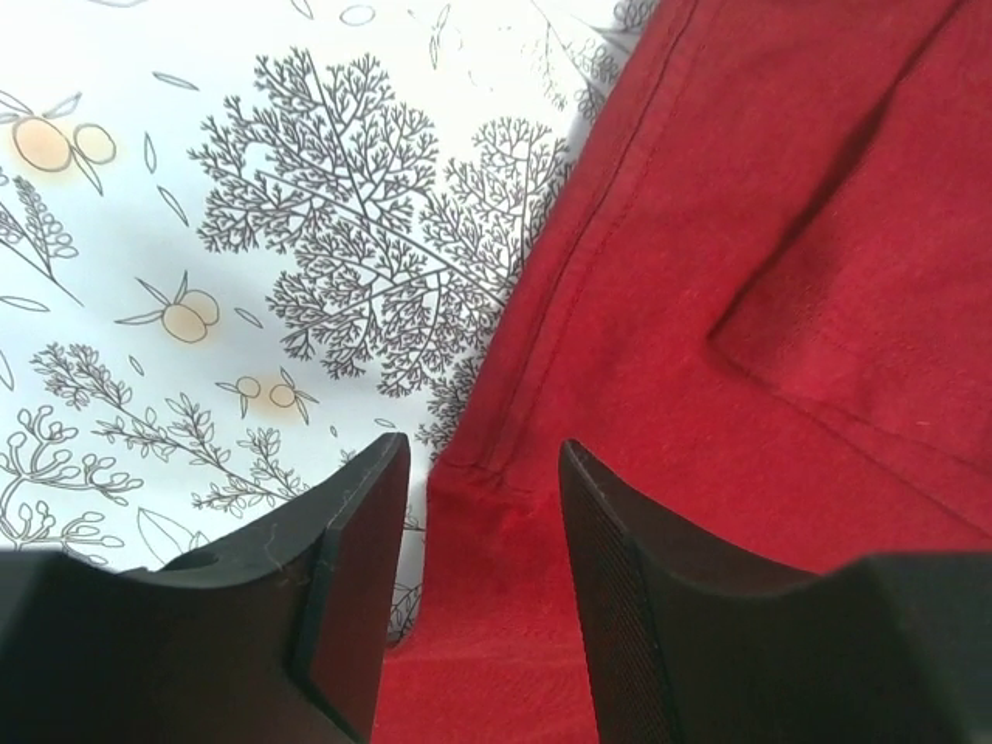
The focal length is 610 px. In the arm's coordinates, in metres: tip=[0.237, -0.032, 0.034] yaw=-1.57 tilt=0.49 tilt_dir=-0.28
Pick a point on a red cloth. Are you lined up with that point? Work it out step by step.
Red cloth: pixel (752, 135)
Going straight down, the gripper lands at: (468, 413)
Gap right in the picture ≈ 0.064 m
Gap up in the picture ≈ 0.072 m
Picture right, in the arm's axes = (cos(yaw), sin(yaw)) = (cos(-1.57), sin(-1.57)) = (0.001, -1.000)
Picture up, in the arm's axes = (-sin(yaw), cos(yaw)) = (1.000, 0.001)
Move = gap right × picture right + gap up × picture up = 0.064 × (0.001, -1.000) + 0.072 × (1.000, 0.001) = (0.072, -0.064) m
Target = tip + move = (0.237, -0.032) + (0.072, -0.064) = (0.309, -0.096) m
Distance to move = √(0.072² + (-0.064)²) = 0.096 m
Lined up (within 0.02 m)? 0.096 ≥ 0.02, so no
